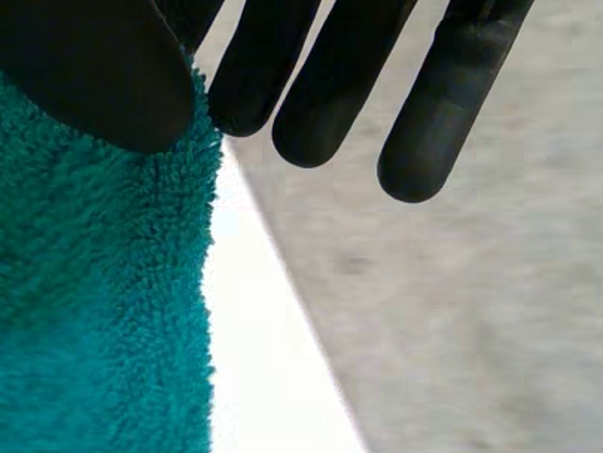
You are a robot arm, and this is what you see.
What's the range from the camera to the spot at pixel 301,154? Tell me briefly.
13.0 cm, roughly.
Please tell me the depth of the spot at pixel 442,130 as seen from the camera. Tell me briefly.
Roughly 12.0 cm.
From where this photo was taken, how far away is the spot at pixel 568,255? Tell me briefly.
55.3 cm.
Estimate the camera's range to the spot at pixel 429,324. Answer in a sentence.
It's 59.6 cm away.
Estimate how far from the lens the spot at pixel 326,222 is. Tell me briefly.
63.1 cm from the camera.
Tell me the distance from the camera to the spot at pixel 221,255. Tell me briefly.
About 52.7 cm.
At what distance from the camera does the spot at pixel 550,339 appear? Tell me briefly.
Depth: 56.0 cm.
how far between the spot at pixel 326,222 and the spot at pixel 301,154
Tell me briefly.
About 50.2 cm.
